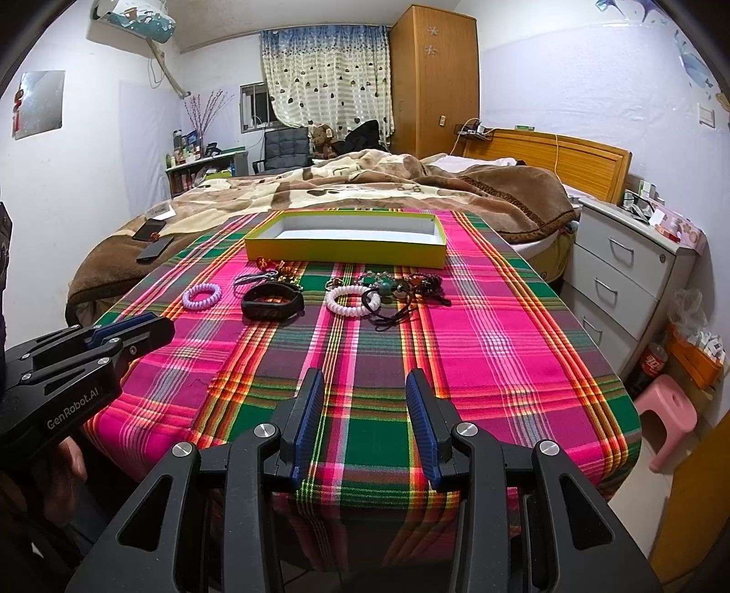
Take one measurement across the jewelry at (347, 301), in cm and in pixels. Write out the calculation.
Actual span ≈ 5.4 cm
Endpoints: (325, 301), (380, 301)
Span in the image = 380 - 325 = 55 px
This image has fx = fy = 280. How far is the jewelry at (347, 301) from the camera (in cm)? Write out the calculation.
Distance = focal length · actual span / span in the image = 280 · 5.4 / 55 = 27.5 cm
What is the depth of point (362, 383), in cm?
19.8
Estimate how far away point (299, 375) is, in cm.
20.2
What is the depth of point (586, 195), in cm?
82.9
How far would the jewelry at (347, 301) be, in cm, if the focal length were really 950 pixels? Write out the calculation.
Distance = focal length · actual span / span in the image = 950 · 5.4 / 55 = 93.3 cm
